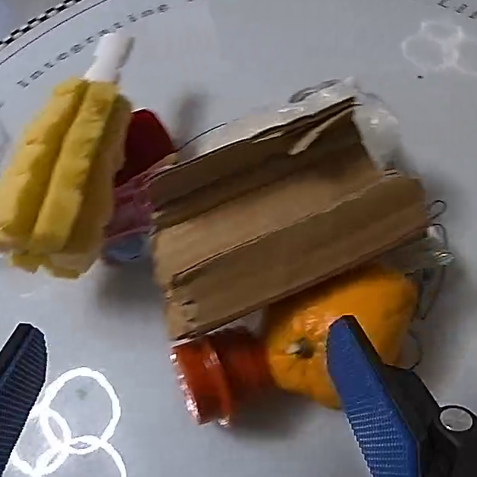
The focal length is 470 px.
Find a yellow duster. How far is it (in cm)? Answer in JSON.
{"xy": [64, 183], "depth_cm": 18.9}
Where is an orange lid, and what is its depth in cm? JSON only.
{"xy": [223, 376], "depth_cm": 15.4}
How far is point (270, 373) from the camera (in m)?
0.162
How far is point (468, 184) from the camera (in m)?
0.214
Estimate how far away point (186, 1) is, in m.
0.406
